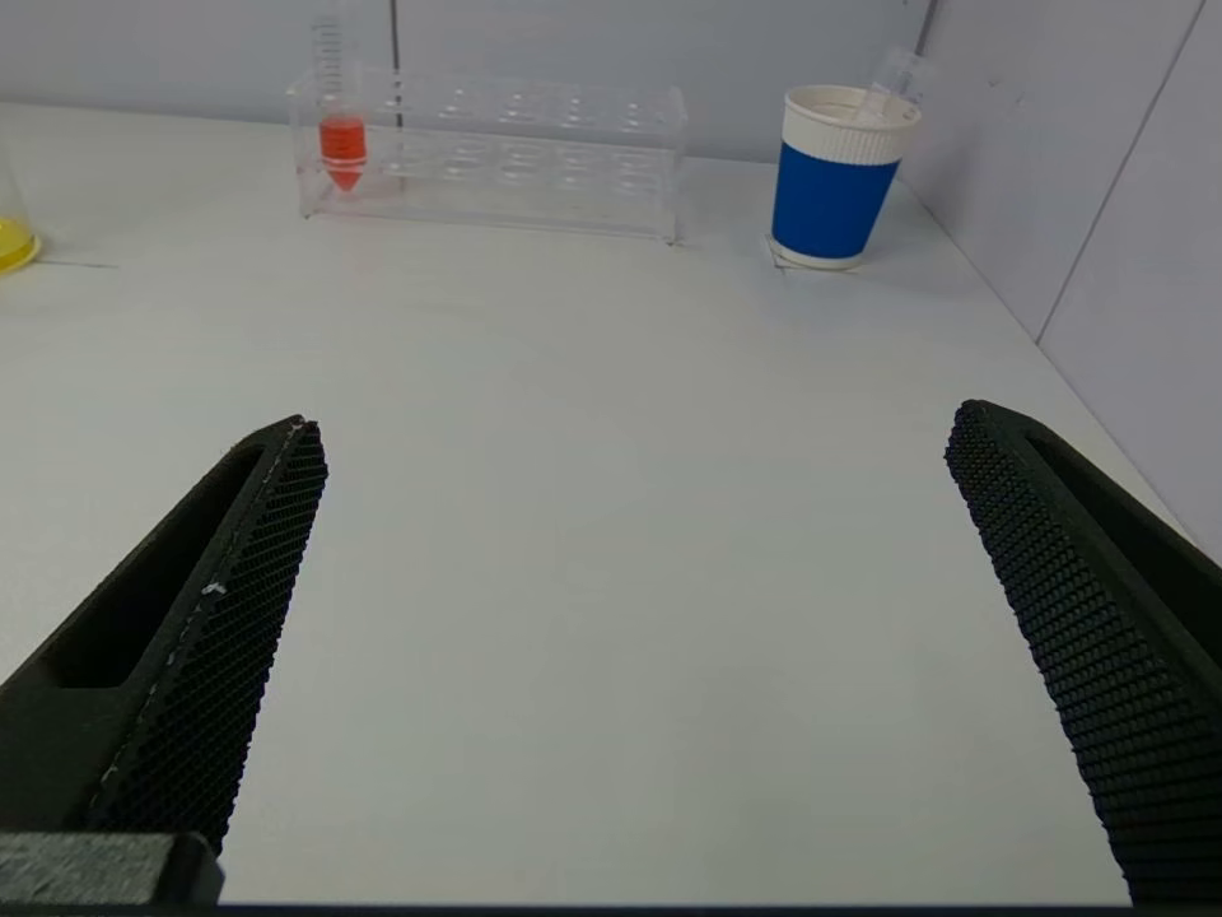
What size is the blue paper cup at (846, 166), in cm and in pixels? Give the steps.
Real size ≈ 11.0 cm
Edges: (835, 269), (855, 87)
Size in the image = √((855 − 835)² + (269 − 87)²) = 183 px
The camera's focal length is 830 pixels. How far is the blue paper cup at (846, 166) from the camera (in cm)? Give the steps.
Depth = focal length × real size ÷ size in the image = 830 × 11.0 ÷ 183 = 49.9 cm
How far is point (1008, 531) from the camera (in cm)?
10.9
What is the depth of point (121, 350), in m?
0.387
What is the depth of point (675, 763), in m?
0.239
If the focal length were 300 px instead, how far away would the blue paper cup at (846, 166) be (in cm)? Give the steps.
Depth = focal length × real size ÷ size in the image = 300 × 11.0 ÷ 183 = 18.0 cm
